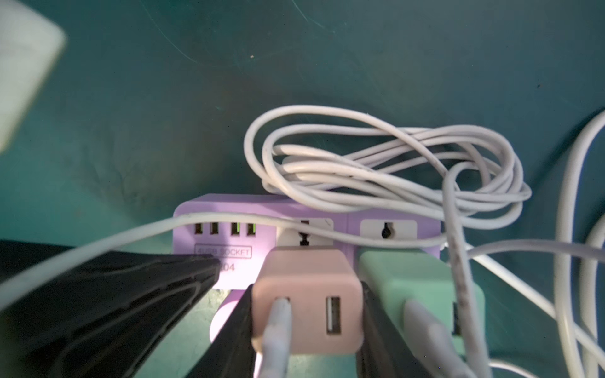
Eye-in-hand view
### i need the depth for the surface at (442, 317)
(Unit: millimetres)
About 85 millimetres

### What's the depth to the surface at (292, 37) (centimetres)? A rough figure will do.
About 15 centimetres

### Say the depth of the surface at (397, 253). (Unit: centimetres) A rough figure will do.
About 11 centimetres

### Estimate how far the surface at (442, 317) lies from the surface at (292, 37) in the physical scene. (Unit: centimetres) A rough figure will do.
About 17 centimetres

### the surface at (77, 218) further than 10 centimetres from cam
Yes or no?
Yes

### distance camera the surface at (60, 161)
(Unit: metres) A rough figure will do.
About 0.16 metres

